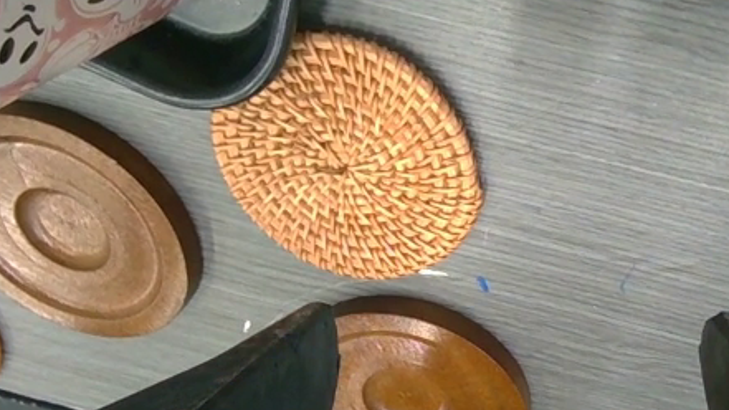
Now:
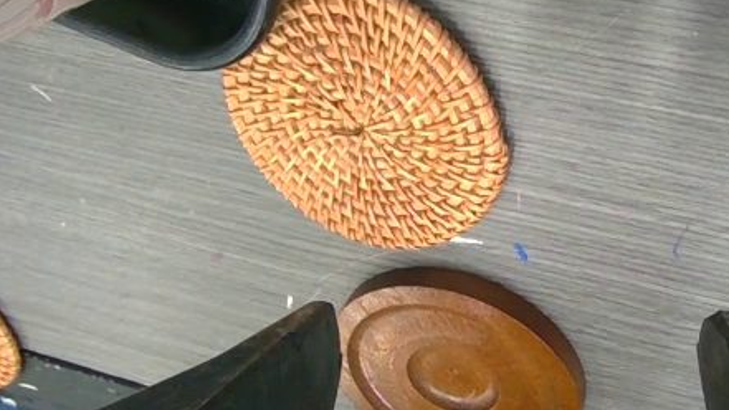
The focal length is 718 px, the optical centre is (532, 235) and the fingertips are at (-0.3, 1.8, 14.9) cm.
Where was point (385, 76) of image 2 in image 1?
[375, 123]
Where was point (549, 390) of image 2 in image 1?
out of view
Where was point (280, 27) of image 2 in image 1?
[280, 72]
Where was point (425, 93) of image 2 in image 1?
[412, 140]
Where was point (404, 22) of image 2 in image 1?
[399, 77]
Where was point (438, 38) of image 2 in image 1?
[430, 94]
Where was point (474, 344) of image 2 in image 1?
[431, 368]
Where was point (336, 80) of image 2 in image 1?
[327, 123]
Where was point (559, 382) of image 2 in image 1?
[509, 403]
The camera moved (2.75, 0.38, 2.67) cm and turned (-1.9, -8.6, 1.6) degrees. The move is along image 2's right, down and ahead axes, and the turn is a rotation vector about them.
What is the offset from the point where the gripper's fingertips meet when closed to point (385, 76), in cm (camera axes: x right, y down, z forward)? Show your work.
Match in image 1: (375, 123)
Lens distortion: small
Corrected for the turn = (375, 123) rotated by (1.9, 8.6, -1.6) degrees = (481, 104)
Disparity in x = 481 − 385 = 96 px
Pixels from centre = 481 − 532 = -51 px
Depth = (focal length × move right − pixels from centre × move ahead) / disparity = (718 × 2.75 − (-51) × 2.67) / 96 = (1974.5 − (-136.17)) / 96 = 2110.67 / 96 = 22.0 cm
Right of the camera = (x − centre x) × depth / focal length = (385 − 532) × 22.0 / 718 = -4.5 cm
Down from the camera = (y − centre y) × depth / focal length = (76 − 235) × 22.0 / 718 = -4.9 cm
Offset = (right, down, depth) − fingertips = (-4.5, -4.9, 22.0) − (-0.3, 1.8, 14.9) = (-4.2, -6.7, 7.1) cm
Between the fingers? no
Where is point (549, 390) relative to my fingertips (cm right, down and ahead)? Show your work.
Match in image 1: out of view, so can't triangulate
Estimated depth ≈ 28.5 cm
Right of the camera = (x − centre x) × depth / focal length = (549 − 532) × 28.5 / 718 = 0.7 cm
Down from the camera = (y − centre y) × depth / focal length = (390 − 235) × 28.5 / 718 = 6.2 cm
Offset = (right, down, depth) − fingertips = (0.7, 6.2, 28.5) − (-0.3, 1.8, 14.9) = (1.0, 4.4, 13.6) cm
Between the fingers? no
